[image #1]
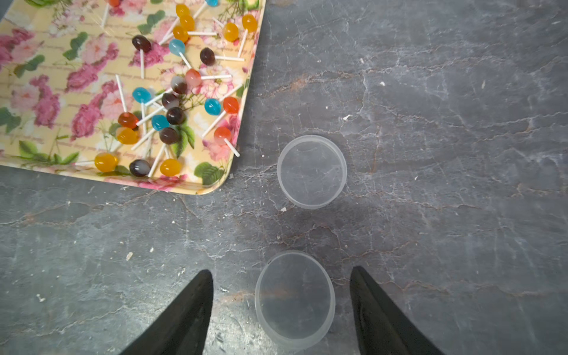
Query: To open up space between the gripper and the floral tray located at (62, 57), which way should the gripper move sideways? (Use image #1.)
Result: right
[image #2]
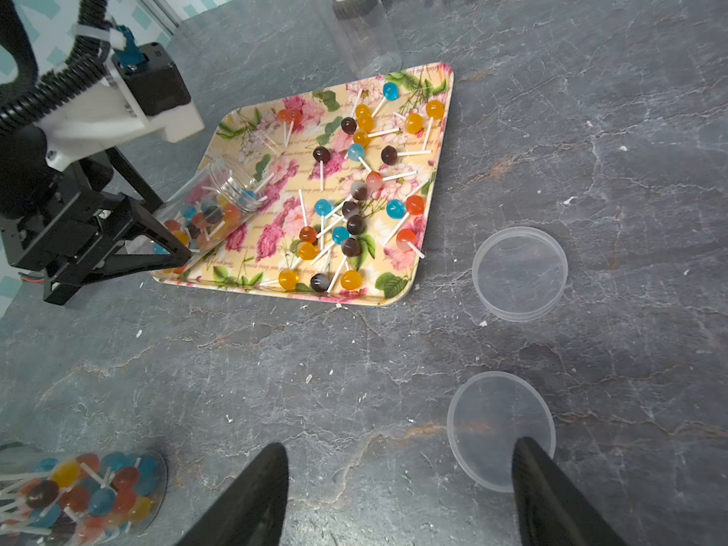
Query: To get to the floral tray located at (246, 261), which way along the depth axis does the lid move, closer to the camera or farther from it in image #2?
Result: farther
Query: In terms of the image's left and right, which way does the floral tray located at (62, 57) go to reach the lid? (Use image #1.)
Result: right
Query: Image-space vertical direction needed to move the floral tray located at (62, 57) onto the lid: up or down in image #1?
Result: down
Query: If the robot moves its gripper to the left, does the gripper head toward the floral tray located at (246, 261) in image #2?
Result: yes
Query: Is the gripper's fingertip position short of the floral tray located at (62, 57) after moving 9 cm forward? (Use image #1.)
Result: yes
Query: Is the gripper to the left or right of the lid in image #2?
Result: left
